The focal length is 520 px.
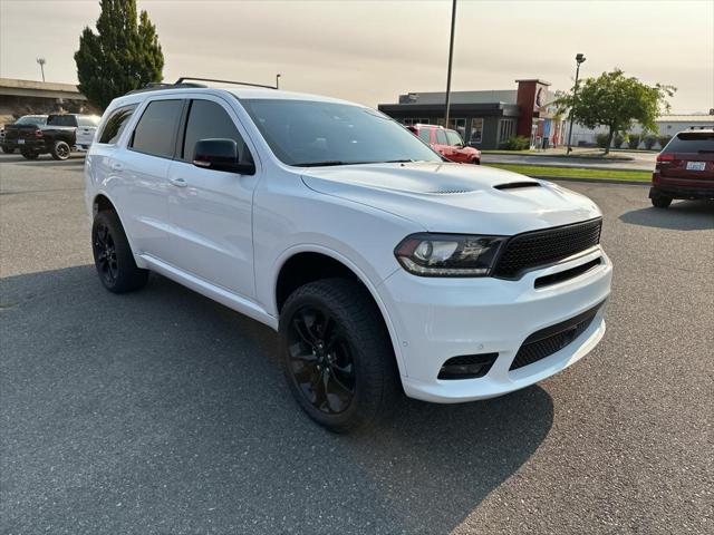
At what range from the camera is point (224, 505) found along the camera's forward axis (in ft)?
7.57

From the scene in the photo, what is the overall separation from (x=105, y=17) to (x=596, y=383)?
35398mm

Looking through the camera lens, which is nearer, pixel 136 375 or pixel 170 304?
pixel 136 375

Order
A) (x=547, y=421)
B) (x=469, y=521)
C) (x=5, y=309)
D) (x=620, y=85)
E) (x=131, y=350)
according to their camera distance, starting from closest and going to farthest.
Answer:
(x=469, y=521) → (x=547, y=421) → (x=131, y=350) → (x=5, y=309) → (x=620, y=85)

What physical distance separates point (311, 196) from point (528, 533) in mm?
1870

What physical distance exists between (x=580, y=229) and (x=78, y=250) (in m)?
6.26

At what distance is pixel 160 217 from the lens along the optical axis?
4.07 meters

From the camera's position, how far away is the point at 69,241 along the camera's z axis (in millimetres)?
7266

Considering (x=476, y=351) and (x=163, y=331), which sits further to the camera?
(x=163, y=331)

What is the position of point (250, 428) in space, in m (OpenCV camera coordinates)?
(-0.59, 0.90, 2.89)

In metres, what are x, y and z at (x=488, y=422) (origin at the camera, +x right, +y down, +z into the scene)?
(0.75, 0.89, 2.98)

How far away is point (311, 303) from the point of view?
8.96 ft

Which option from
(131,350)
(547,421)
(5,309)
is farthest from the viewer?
(5,309)

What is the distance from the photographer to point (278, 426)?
292 centimetres

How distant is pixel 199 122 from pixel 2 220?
681cm

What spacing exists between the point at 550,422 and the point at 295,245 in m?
1.77

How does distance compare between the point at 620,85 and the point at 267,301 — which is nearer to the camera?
the point at 267,301

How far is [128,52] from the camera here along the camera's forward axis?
3080 centimetres

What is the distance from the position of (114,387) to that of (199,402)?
60cm

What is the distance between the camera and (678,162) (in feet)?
32.6

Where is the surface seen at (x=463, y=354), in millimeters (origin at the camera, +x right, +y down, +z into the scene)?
(475, 391, 2318)

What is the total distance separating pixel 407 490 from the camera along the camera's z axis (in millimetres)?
2432

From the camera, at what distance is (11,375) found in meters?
3.43
